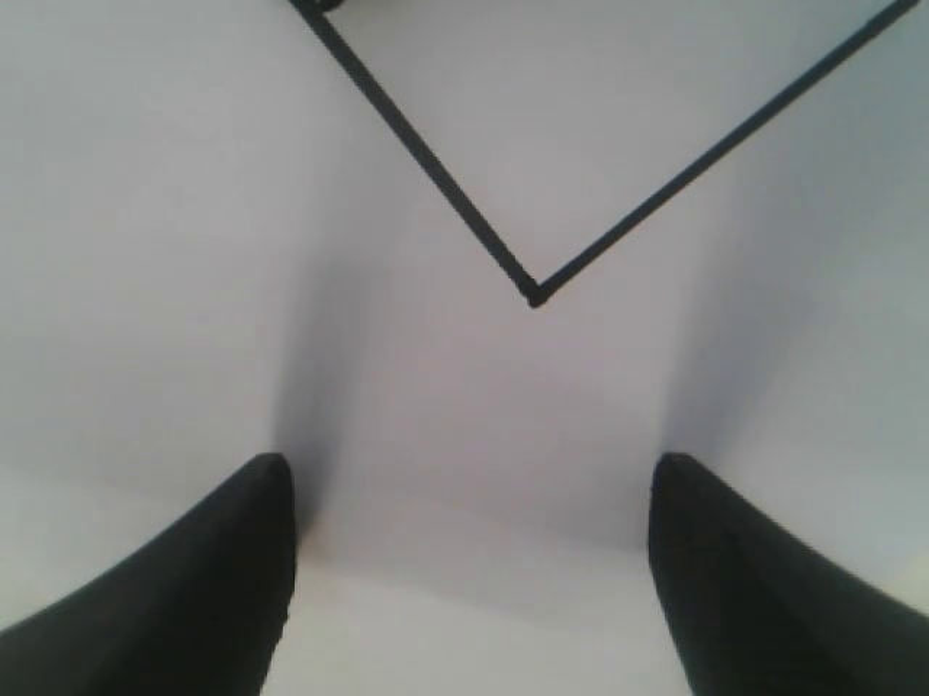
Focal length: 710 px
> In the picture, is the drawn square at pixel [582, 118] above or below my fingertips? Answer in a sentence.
In the picture, the drawn square at pixel [582, 118] is above the fingertips.
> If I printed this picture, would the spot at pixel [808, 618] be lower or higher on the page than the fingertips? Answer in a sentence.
The spot at pixel [808, 618] is lower in the picture.
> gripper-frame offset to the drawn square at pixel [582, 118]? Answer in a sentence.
You'd move 1.9 cm to the right, 6.0 cm up and 2.8 cm forward.
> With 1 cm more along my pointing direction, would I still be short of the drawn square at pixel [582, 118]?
yes
